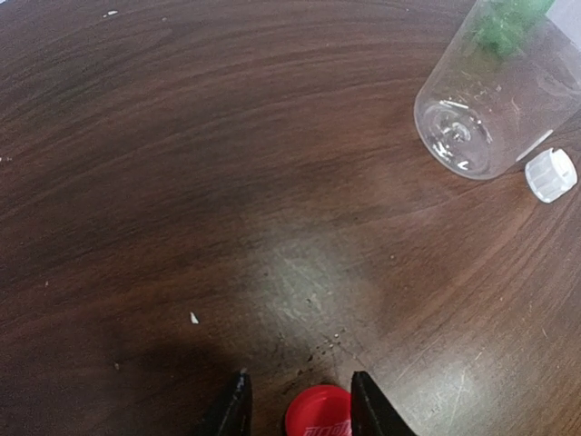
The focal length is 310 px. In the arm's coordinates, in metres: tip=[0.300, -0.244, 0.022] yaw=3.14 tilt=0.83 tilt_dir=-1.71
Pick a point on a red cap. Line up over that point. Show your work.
Red cap: at (318, 416)
Going straight down, the gripper lands at: (296, 380)
Error right in the image ≈ 0.006 m
Error up in the image ≈ -0.012 m
Image right, in the arm's axes = (cos(yaw), sin(yaw)) = (cos(3.14), sin(3.14)) = (-1.000, 0.002)
Image up, in the arm's axes = (-sin(yaw), cos(yaw)) = (-0.002, -1.000)
Move = error right × image right + error up × image up = 0.006 × (-1.000, 0.002) + (-0.012) × (-0.002, -1.000) = (-0.006, 0.012) m
Goal = tip + move = (0.300, -0.244) + (-0.006, 0.012) = (0.294, -0.232) m
Distance to move = √((-0.006)² + 0.012²) = 0.013 m
Already lined up (within 0.02 m)? 0.013 < 0.02, so yes
